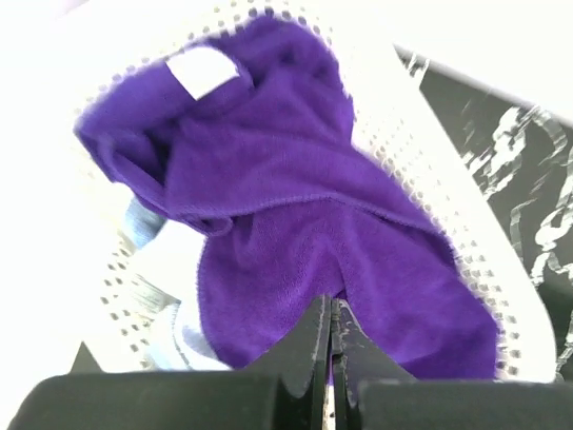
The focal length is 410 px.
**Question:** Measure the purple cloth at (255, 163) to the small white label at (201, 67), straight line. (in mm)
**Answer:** about 69 mm

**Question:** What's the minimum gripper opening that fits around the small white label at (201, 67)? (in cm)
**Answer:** about 3.4 cm

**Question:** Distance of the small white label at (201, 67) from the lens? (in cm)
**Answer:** about 26.3 cm

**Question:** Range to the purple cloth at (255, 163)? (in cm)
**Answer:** about 27.4 cm

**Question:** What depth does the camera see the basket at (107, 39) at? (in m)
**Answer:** about 0.245 m

